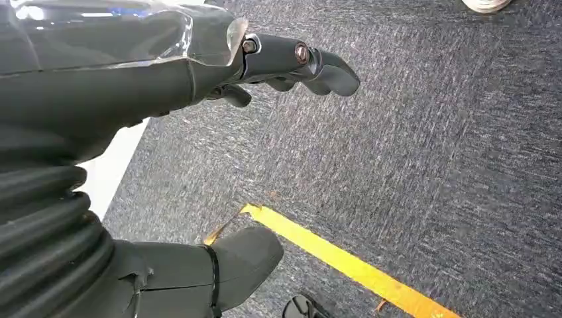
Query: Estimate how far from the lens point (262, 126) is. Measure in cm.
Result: 77.9 cm.
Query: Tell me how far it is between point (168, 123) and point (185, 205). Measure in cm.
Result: 32.1 cm.
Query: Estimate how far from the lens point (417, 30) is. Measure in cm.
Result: 62.2 cm.
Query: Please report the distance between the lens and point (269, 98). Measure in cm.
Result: 79.2 cm.
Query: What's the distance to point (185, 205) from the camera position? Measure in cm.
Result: 85.6 cm.
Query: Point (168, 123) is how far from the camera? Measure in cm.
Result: 99.9 cm.
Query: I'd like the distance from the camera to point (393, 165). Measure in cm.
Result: 57.8 cm.
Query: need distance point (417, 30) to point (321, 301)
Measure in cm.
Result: 62.0 cm.
